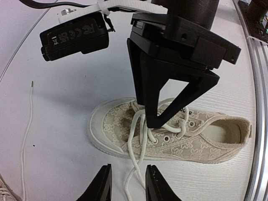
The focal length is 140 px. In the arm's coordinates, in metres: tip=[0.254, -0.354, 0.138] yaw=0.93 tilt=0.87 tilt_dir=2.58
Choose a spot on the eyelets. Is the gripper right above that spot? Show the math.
Eyelets: at (166, 138)
Going straight down, the gripper lands at: (138, 163)
Gap right in the picture ≈ 0.037 m
Gap up in the picture ≈ 0.032 m
Picture right, in the arm's axes = (cos(yaw), sin(yaw)) = (cos(0.93), sin(0.93)) = (0.598, 0.802)
Picture up, in the arm's axes = (-sin(yaw), cos(yaw)) = (-0.802, 0.598)
Move = gap right × picture right + gap up × picture up = 0.037 × (0.598, 0.802) + 0.032 × (-0.802, 0.598) = (-0.004, 0.049) m
Goal = tip + move = (0.254, -0.354) + (-0.004, 0.049) = (0.250, -0.305) m
Distance to move = √((-0.004)² + 0.049²) = 0.049 m
Lined up (within 0.02 m)? 0.049 ≥ 0.02, so no
